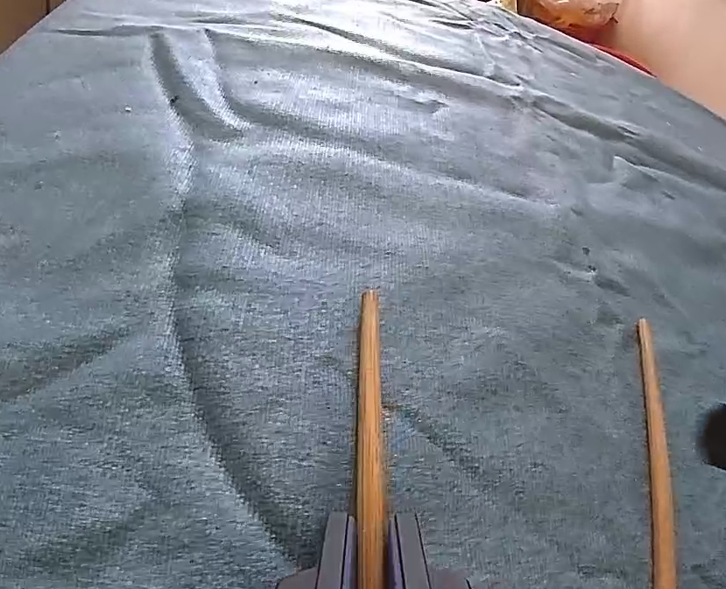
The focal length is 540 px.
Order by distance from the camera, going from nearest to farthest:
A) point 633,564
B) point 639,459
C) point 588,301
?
point 633,564 → point 639,459 → point 588,301

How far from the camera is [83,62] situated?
0.23 metres

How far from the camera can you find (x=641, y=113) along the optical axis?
0.38m

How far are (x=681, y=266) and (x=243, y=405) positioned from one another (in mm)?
231

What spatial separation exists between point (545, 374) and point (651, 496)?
5.6 centimetres

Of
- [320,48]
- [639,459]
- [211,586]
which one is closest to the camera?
[211,586]

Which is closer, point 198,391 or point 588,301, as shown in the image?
point 198,391

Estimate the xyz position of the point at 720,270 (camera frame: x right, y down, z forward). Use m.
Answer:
(0.203, -0.022, 0.261)

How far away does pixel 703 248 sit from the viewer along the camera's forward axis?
0.882 feet

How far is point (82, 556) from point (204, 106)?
0.19 m

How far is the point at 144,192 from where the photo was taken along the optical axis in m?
0.18

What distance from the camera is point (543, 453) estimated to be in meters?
0.15

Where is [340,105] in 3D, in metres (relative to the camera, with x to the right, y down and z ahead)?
(-0.011, -0.091, 0.247)

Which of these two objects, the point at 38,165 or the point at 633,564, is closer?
the point at 633,564

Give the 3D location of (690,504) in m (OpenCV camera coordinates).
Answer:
(0.116, 0.069, 0.153)

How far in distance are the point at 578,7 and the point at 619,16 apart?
0.388 ft

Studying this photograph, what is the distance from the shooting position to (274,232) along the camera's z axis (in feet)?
0.59

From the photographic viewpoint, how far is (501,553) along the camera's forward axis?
5.00 inches

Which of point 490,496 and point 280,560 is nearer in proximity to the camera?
point 280,560

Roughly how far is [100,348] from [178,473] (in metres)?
0.04

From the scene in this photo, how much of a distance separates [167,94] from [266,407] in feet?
0.53

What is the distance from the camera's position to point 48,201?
16.6 centimetres

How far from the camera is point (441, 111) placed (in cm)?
26.9
